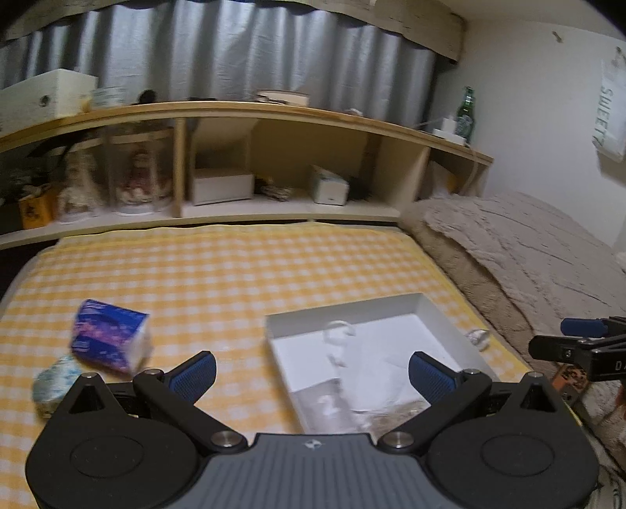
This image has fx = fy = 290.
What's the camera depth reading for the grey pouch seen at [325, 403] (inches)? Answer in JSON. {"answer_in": 13.6}
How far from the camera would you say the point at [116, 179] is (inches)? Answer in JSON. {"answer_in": 24.5}
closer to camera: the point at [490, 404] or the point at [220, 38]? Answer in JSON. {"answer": "point at [490, 404]"}
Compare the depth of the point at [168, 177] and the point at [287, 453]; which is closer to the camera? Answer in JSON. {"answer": "point at [287, 453]"}
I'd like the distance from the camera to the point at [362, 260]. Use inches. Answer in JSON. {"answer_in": 26.7}
